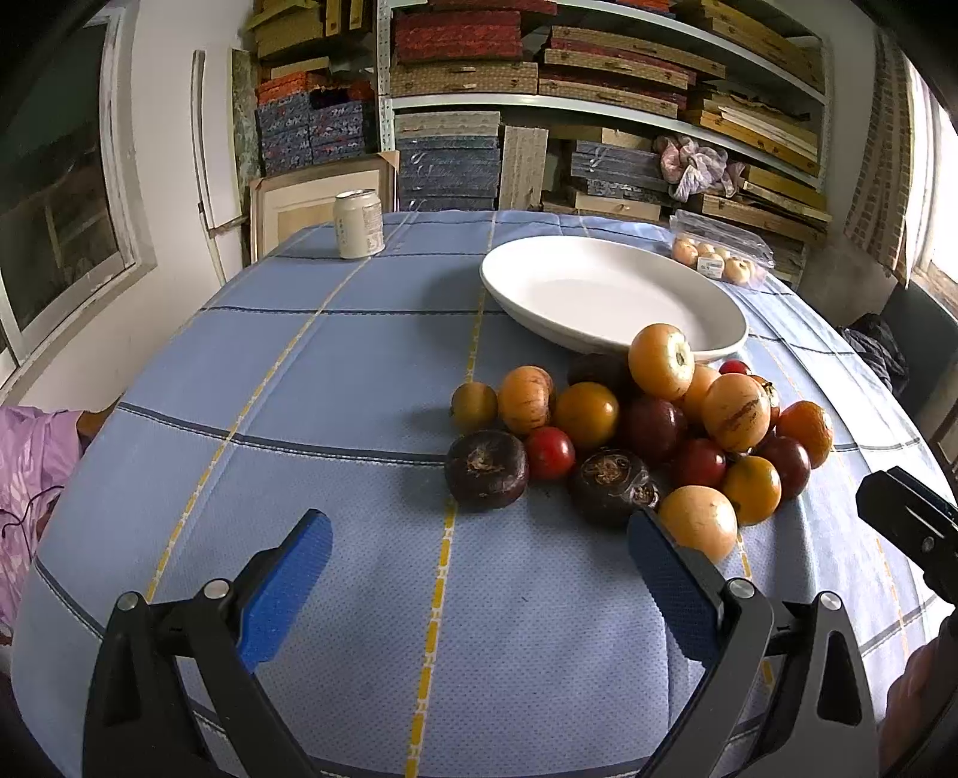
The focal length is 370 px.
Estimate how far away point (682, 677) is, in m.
0.109
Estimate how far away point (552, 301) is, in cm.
33.4
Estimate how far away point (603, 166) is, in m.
1.112
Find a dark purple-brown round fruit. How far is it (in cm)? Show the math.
Position in the image: (487, 465)
Opposite edges: (445, 475), (528, 463)
Apparent size = √((528 − 445)² + (475 − 463)²) = 84 px
Physical size ≈ 4.0 cm
Depth = focal length × physical size ÷ apparent size = 370 × 4.0 ÷ 84 = 17.6 cm
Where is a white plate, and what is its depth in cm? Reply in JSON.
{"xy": [580, 292], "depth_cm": 35.1}
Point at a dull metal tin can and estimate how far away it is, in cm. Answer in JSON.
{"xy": [357, 212], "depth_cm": 39.7}
